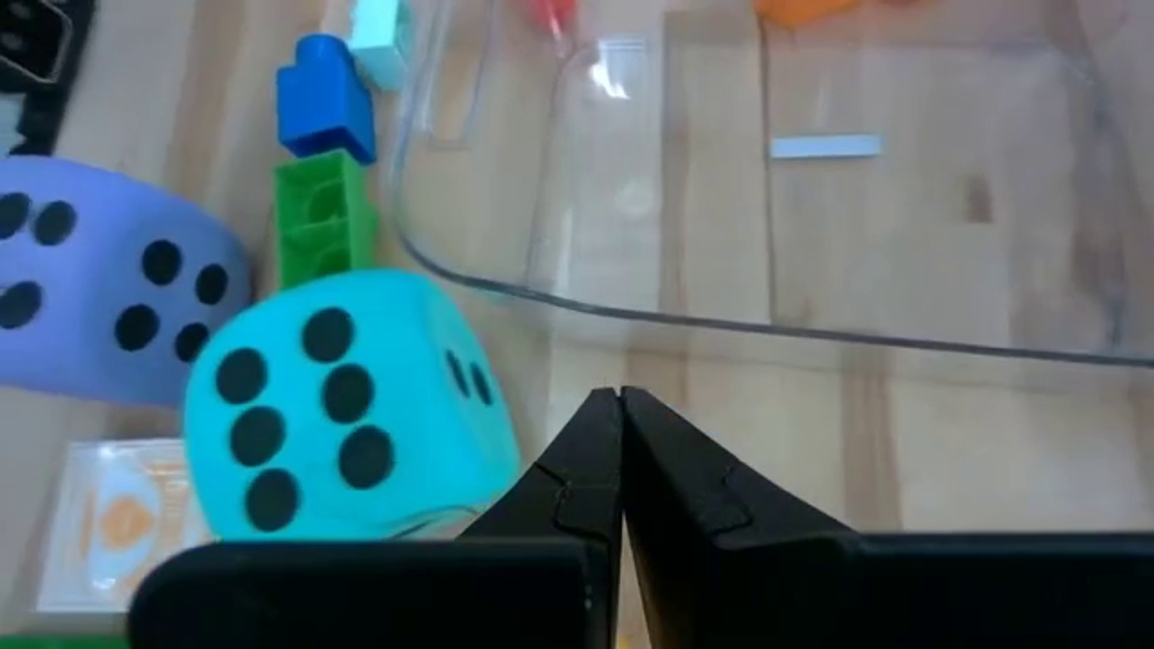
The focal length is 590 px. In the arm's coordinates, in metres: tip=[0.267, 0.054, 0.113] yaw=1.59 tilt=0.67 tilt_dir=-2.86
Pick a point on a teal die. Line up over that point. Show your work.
Teal die: at (334, 424)
Going straight down, the gripper lands at: (664, 460)
Offset right in the image ~ -0.088 m
Offset up in the image ~ 0.006 m
Image right, in the arm's axes = (cos(yaw), sin(yaw)) = (cos(1.59), sin(1.59)) = (-0.019, 1.000)
Image up, in the arm's axes = (-sin(yaw), cos(yaw)) = (-1.000, -0.019)
Move = offset right * image right + offset up * image up = -0.088 * (-0.019, 1.000) + 0.006 * (-1.000, -0.019) = (-0.004, -0.088) m
New position = tip + move = (0.267, 0.054) + (-0.004, -0.088) = (0.263, -0.034) m
Length of the move = sqrt((-0.004)**2 + (-0.088)**2) = 0.088 m
Already lined up (within 0.02 m)? 0.088 >= 0.02, so no
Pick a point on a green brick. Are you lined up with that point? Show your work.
Green brick: at (327, 217)
Going straight down, the gripper lands at: (664, 460)
Offset right in the image ~ -0.133 m
Offset up in the image ~ 0.097 m
Image right, in the arm's axes = (cos(yaw), sin(yaw)) = (cos(1.59), sin(1.59)) = (-0.019, 1.000)
Image up, in the arm's axes = (-sin(yaw), cos(yaw)) = (-1.000, -0.019)
Move = offset right * image right + offset up * image up = -0.133 * (-0.019, 1.000) + 0.097 * (-1.000, -0.019) = (-0.094, -0.135) m
New position = tip + move = (0.267, 0.054) + (-0.094, -0.135) = (0.173, -0.081) m
Length of the move = sqrt((-0.094)**2 + (-0.135)**2) = 0.165 m
Lined up (within 0.02 m)? 0.165 >= 0.02, so no
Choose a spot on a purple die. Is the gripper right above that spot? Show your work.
Purple die: at (100, 271)
Going straight down, the gripper lands at: (664, 460)
Offset right in the image ~ -0.183 m
Offset up in the image ~ 0.059 m
Image right, in the arm's axes = (cos(yaw), sin(yaw)) = (cos(1.59), sin(1.59)) = (-0.019, 1.000)
Image up, in the arm's axes = (-sin(yaw), cos(yaw)) = (-1.000, -0.019)
Move = offset right * image right + offset up * image up = -0.183 * (-0.019, 1.000) + 0.059 * (-1.000, -0.019) = (-0.056, -0.184) m
New position = tip + move = (0.267, 0.054) + (-0.056, -0.184) = (0.211, -0.130) m
Length of the move = sqrt((-0.056)**2 + (-0.184)**2) = 0.192 m
Lined up (within 0.02 m)? 0.192 >= 0.02, so no
